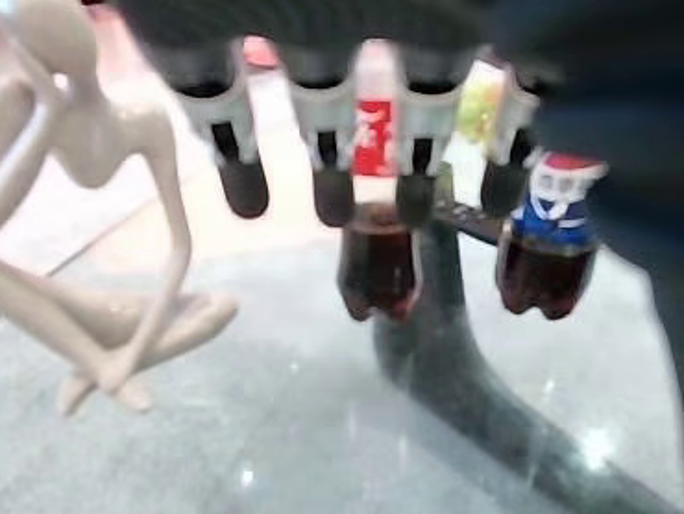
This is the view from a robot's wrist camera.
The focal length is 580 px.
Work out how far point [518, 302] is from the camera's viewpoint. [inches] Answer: Looks like 14.9 inches.
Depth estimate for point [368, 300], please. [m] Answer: It's 0.366 meters away.
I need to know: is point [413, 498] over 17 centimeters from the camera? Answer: Yes
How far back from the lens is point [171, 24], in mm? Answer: About 92 millimeters from the camera.
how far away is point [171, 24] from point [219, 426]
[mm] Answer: Looks like 261 millimeters.
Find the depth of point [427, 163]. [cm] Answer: It's roughly 15.8 centimeters from the lens.
